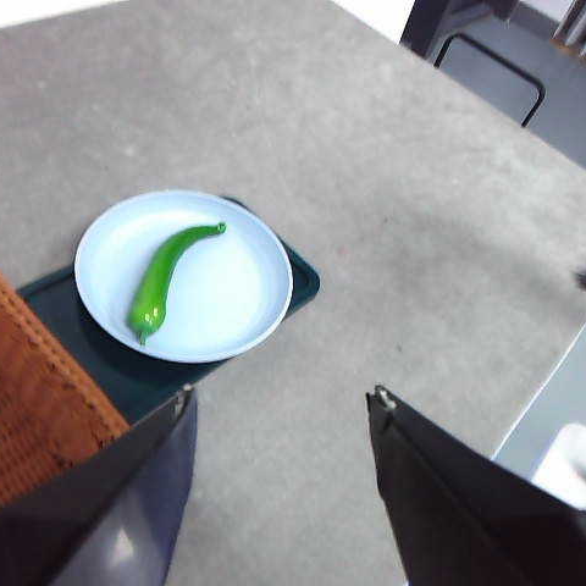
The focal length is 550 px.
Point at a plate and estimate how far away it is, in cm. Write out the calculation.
Pixel: (231, 286)
Endpoints: (76, 276), (291, 276)
Size in the image = 291 − 76 = 215 px
Real size ≈ 20.1 cm
Distance = focal length × real size ÷ size in the image = 550 × 20.1 ÷ 215 = 51.4 cm
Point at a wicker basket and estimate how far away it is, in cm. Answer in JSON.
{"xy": [20, 414], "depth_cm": 41.9}
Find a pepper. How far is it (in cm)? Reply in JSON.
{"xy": [149, 304], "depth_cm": 48.9}
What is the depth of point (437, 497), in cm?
9.0
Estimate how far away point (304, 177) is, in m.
0.680
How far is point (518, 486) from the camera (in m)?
0.085
